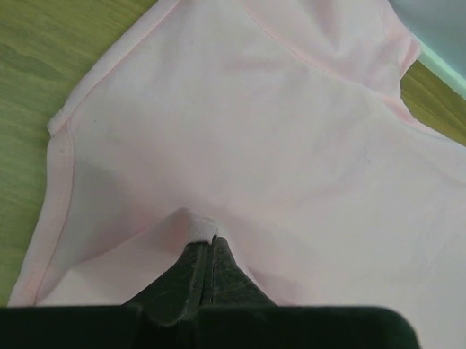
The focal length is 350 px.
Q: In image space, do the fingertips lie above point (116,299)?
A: Yes.
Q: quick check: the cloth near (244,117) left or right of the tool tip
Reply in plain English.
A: My answer: right.
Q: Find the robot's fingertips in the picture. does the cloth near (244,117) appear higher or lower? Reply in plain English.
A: The cloth near (244,117) is higher in the picture.
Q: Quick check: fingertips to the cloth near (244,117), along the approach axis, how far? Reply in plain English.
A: Close to 12.2 centimetres.
